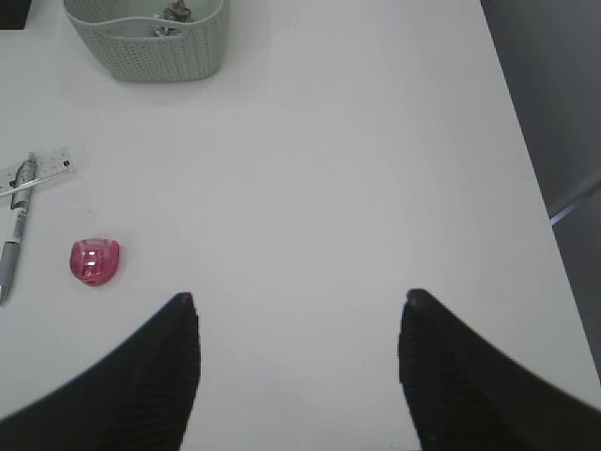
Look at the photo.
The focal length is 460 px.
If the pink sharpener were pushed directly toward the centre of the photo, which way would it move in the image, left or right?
right
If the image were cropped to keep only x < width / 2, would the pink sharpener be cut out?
no
